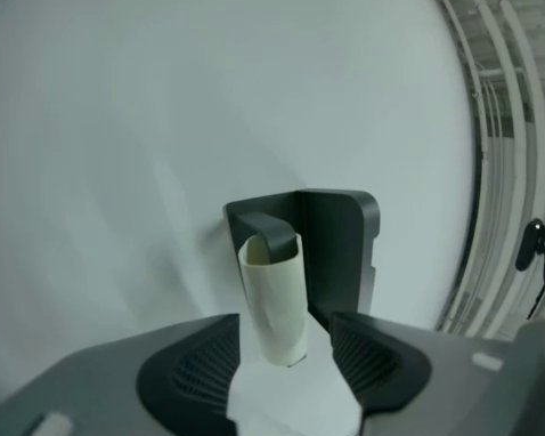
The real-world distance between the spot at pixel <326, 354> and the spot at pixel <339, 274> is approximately 264 mm.
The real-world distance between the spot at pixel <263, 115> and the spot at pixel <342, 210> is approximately 120 mm.
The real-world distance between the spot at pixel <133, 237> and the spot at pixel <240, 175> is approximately 114 mm.
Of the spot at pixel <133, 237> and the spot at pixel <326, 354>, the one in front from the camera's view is the spot at pixel <133, 237>.
